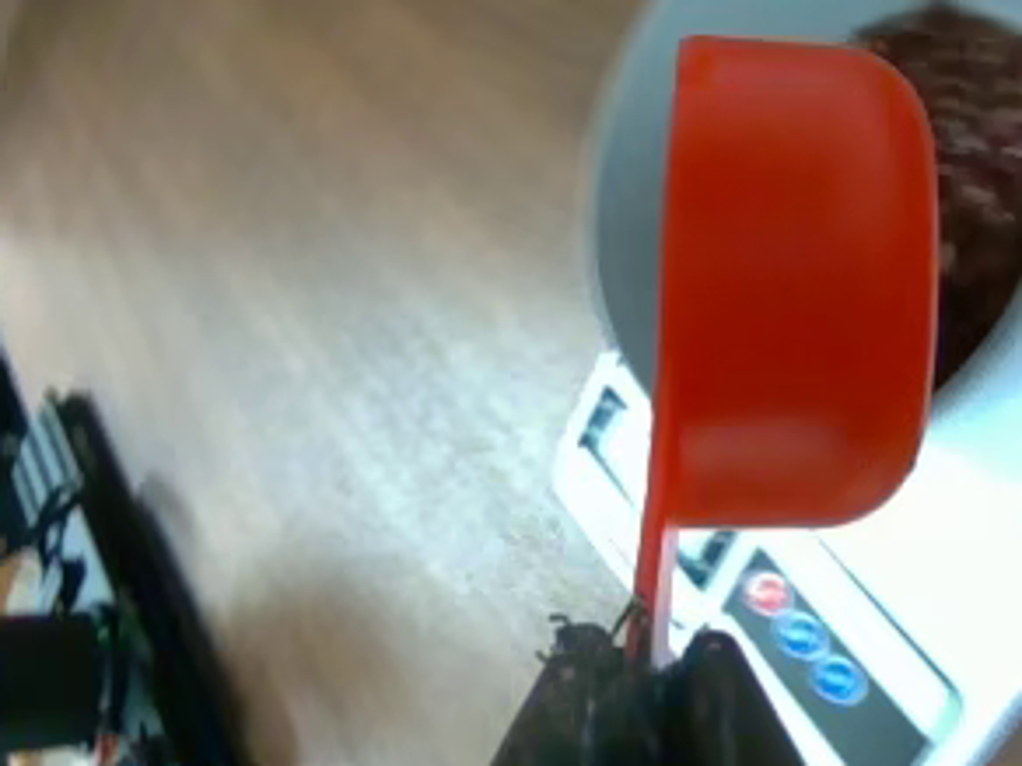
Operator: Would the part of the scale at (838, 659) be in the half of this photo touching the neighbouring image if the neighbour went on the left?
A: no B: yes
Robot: A
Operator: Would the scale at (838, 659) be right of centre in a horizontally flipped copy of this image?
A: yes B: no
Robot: B
